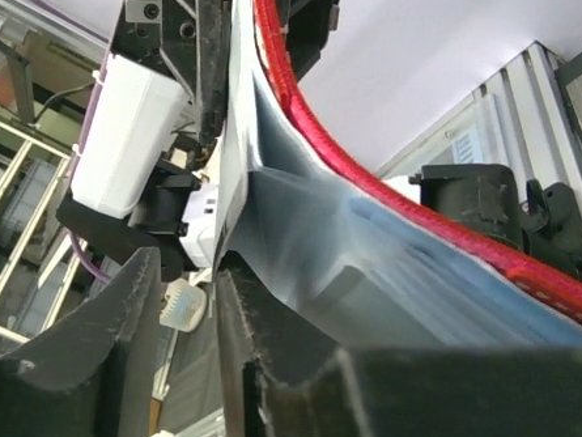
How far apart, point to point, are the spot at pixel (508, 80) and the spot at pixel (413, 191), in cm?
Approx. 31.5 centimeters

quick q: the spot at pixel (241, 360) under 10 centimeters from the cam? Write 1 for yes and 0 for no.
1

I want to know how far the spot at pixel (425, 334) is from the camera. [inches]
Approx. 4.6 inches

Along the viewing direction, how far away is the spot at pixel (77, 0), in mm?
Approx. 664 millimeters

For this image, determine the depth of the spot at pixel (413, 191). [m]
Approx. 0.452 meters

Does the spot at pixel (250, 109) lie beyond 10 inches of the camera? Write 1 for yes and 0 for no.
0

